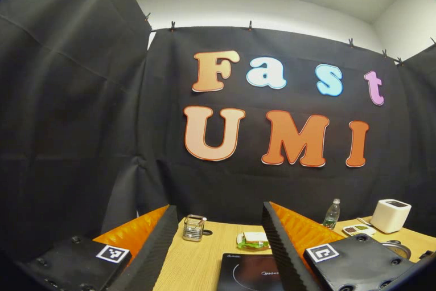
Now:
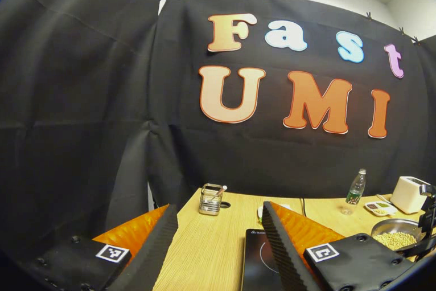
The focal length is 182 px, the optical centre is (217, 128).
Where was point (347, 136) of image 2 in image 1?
[324, 168]
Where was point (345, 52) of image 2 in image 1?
[323, 86]
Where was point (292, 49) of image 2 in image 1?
[271, 87]
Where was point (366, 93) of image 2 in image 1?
[343, 126]
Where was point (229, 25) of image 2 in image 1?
[213, 63]
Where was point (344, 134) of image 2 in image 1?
[321, 166]
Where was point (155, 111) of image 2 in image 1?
[143, 147]
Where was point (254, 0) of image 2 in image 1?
[238, 35]
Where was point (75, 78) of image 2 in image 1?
[70, 118]
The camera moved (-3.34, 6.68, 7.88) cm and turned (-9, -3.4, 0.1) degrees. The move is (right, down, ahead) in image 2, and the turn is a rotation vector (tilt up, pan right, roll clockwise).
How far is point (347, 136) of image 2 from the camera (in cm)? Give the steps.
Same point in image 1: (324, 168)
Lens distortion: too large to triangulate
Estimated depth: about 76.5 cm
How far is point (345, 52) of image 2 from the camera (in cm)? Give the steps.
Same point in image 1: (323, 86)
Lens distortion: too large to triangulate
Estimated depth: about 74.5 cm
